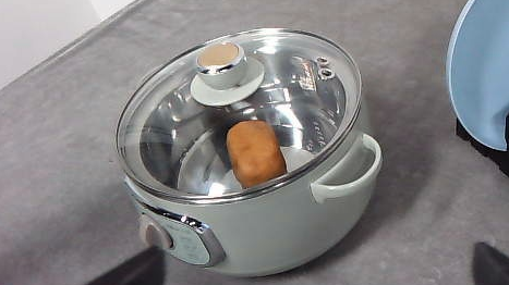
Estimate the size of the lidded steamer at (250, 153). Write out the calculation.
Real span ≈ 22.5 cm
Edge pixels: (128, 187), (367, 122)
Span in the image = √((367 - 128)² + (187 - 122)²) = 248 px
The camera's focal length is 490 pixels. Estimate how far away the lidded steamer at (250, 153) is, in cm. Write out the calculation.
Depth = focal length × real span / span in the image = 490 × 22.5 / 248 = 44.5 cm
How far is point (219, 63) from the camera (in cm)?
43.4
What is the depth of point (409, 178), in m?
0.55
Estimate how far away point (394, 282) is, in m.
0.46
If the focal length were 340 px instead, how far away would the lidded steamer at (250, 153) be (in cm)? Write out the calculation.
Depth = focal length × real span / span in the image = 340 × 22.5 / 248 = 30.8 cm
